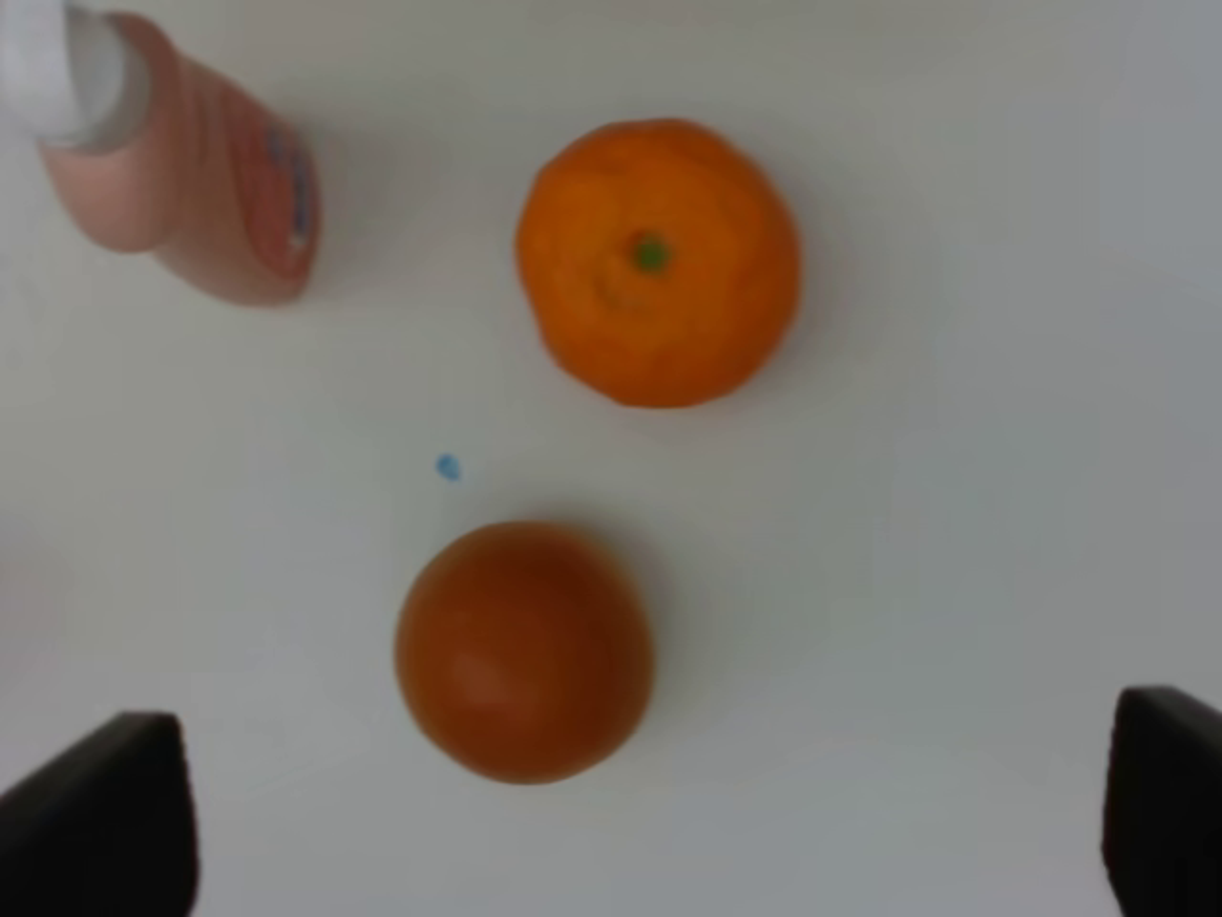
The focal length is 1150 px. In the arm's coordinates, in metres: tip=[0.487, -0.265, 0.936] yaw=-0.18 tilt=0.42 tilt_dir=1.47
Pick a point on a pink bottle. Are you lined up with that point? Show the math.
Pink bottle: at (167, 163)
Where the gripper would land: (651, 594)
Offset right in the image ≈ -0.104 m
Offset up in the image ≈ 0.100 m
Image right, in the arm's axes = (cos(yaw), sin(yaw)) = (cos(-0.18), sin(-0.18)) = (0.984, -0.179)
Image up, in the arm's axes = (-sin(yaw), cos(yaw)) = (0.179, 0.984)
Move = offset right × image right + offset up × image up = -0.104 × (0.984, -0.179) + 0.100 × (0.179, 0.984) = (-0.084, 0.117) m
New position = tip + move = (0.487, -0.265) + (-0.084, 0.117) = (0.403, -0.148) m
Length of the move = √((-0.084)² + 0.117²) = 0.144 m
Lined up (within 0.02 m)? 0.144 ≥ 0.02, so no
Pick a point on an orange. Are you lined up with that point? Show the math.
Orange: at (659, 253)
Where the gripper would land: (651, 594)
Offset right in the image ≈ 0.003 m
Offset up in the image ≈ 0.086 m
Image right, in the arm's axes = (cos(yaw), sin(yaw)) = (cos(-0.18), sin(-0.18)) = (0.984, -0.179)
Image up, in the arm's axes = (-sin(yaw), cos(yaw)) = (0.179, 0.984)
Move = offset right × image right + offset up × image up = 0.003 × (0.984, -0.179) + 0.086 × (0.179, 0.984) = (0.018, 0.084) m
New position = tip + move = (0.487, -0.265) + (0.018, 0.084) = (0.505, -0.181) m
Length of the move = √(0.018² + 0.084²) = 0.086 m
Lined up (within 0.02 m)? 0.086 ≥ 0.02, so no
